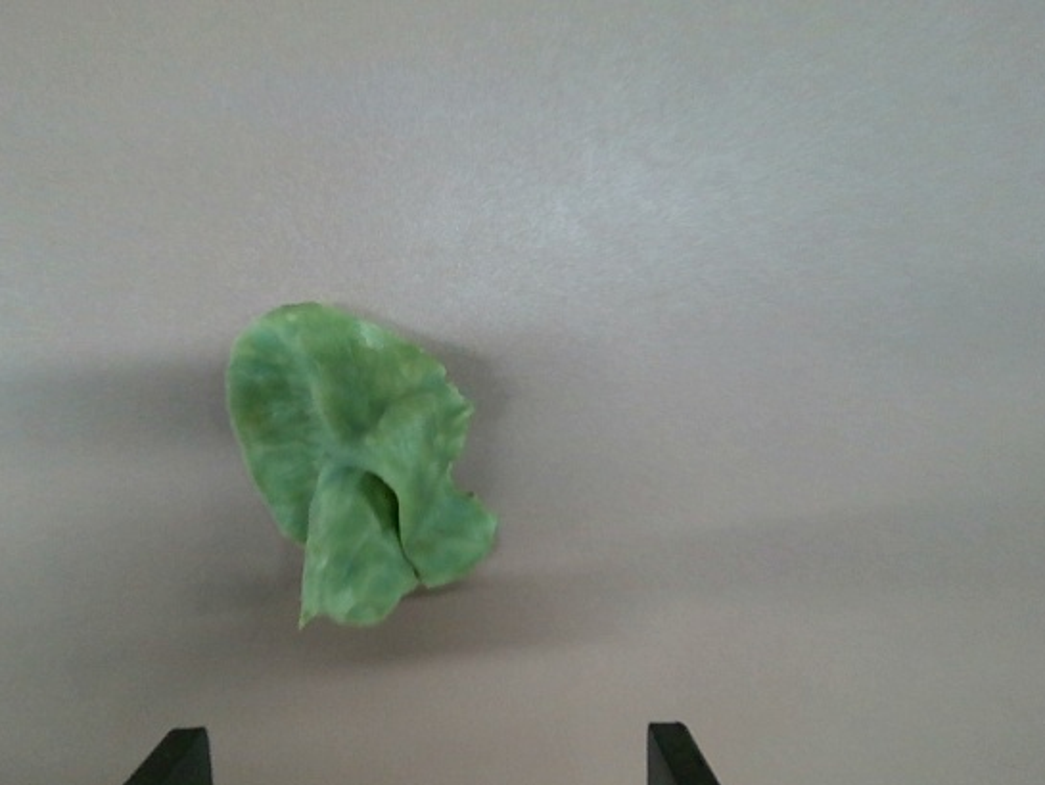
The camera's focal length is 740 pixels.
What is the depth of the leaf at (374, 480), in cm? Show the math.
Actual size ~ 10.2 cm
Edge pixels: (312, 304), (413, 588)
Apparent size = sqrt((413 - 312)**2 + (588 - 304)**2) = 301 px
Distance from the camera = focal length * actual size / apparent size = 740 * 10.2 / 301 = 25.1 cm
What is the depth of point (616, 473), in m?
0.27
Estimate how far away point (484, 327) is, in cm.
25.6
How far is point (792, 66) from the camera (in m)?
0.24
